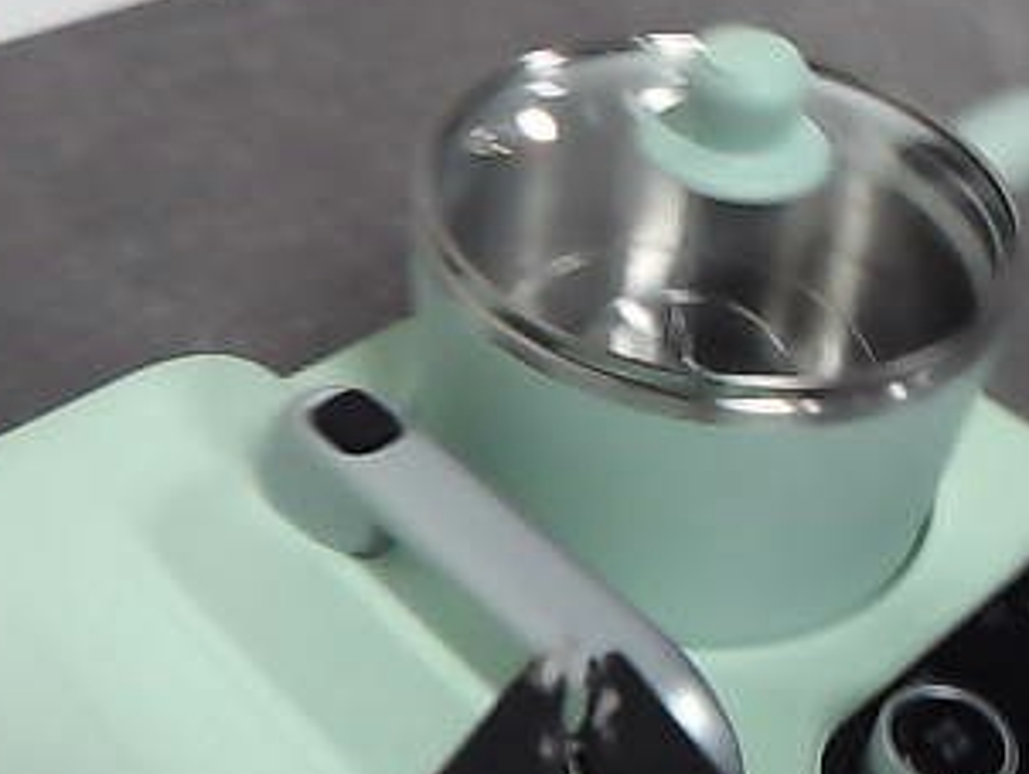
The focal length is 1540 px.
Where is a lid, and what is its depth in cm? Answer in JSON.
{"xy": [693, 223], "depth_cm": 46.9}
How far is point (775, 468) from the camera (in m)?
0.360
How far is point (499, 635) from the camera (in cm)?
34.1
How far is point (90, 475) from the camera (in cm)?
38.9
